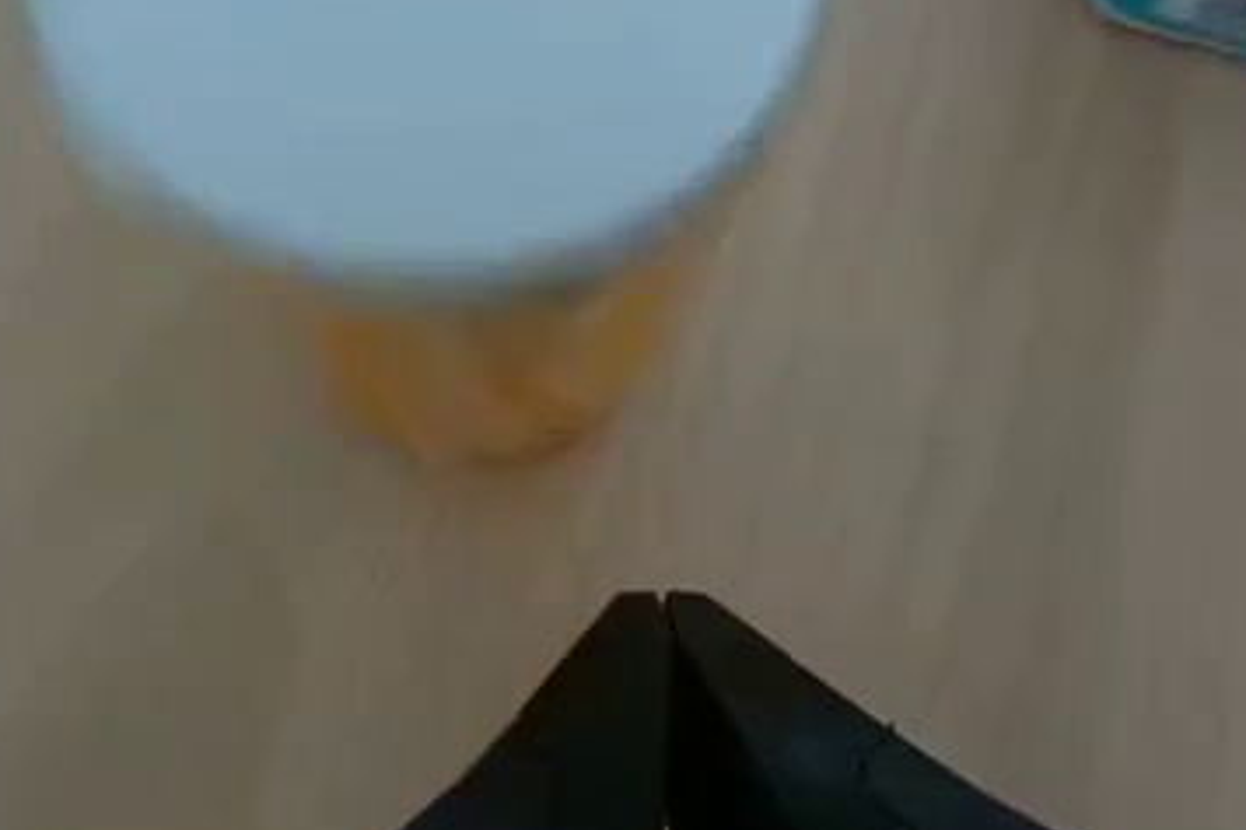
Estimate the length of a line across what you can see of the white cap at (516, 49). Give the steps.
True size ≈ 3.8 cm
Endpoints: (43, 49), (796, 49)
Apparent size = 796 - 43 = 753 px
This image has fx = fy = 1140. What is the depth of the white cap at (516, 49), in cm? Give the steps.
Distance = focal length × true size / apparent size = 1140 × 3.8 / 753 = 5.8 cm
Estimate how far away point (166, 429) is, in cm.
11.9
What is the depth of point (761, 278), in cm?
12.6
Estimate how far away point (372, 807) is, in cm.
11.3
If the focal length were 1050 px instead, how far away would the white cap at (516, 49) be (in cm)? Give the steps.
Distance = focal length × true size / apparent size = 1050 × 3.8 / 753 = 5.3 cm
